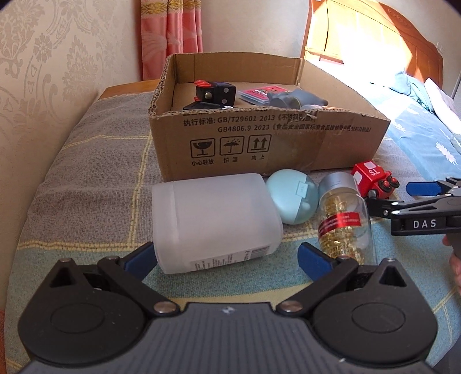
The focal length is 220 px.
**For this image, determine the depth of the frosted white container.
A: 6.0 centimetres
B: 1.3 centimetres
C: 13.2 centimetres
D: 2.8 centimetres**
C

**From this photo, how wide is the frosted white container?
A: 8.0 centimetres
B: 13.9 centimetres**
A

